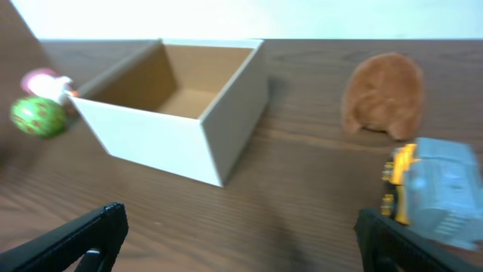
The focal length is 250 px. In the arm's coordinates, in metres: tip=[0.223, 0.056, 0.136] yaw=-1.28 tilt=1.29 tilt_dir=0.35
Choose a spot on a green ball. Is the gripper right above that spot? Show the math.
Green ball: pixel (38, 115)
Going straight down, the gripper lands: below the picture
Error right in the picture ~ -0.344 m
Error up in the picture ~ 0.259 m
Picture right, in the arm's axes = (cos(yaw), sin(yaw)) = (cos(-1.28), sin(-1.28)) = (0.287, -0.958)
Picture up, in the arm's axes = (-sin(yaw), cos(yaw)) = (0.958, 0.287)
Move = error right * picture right + error up * picture up = -0.344 * (0.287, -0.958) + 0.259 * (0.958, 0.287) = (0.149, 0.404) m
Goal = tip + move = (0.223, 0.056) + (0.149, 0.404) = (0.372, 0.460) m
Distance to move = sqrt(0.149**2 + 0.404**2) = 0.431 m
Lined up (within 0.02 m)? 0.431 >= 0.02, so no
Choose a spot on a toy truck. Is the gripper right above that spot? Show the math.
Toy truck: pixel (432, 177)
Going straight down, the gripper lands: below the picture
Error right in the picture ~ 0.137 m
Error up in the picture ~ 0.074 m
Picture right, in the arm's axes = (cos(yaw), sin(yaw)) = (cos(-1.28), sin(-1.28)) = (0.287, -0.958)
Picture up, in the arm's axes = (-sin(yaw), cos(yaw)) = (0.958, 0.287)
Move = error right * picture right + error up * picture up = 0.137 * (0.287, -0.958) + 0.074 * (0.958, 0.287) = (0.110, -0.110) m
Goal = tip + move = (0.223, 0.056) + (0.110, -0.110) = (0.333, -0.054) m
Distance to move = sqrt(0.110**2 + (-0.110)**2) = 0.156 m
Lined up (within 0.02 m)? 0.156 >= 0.02, so no
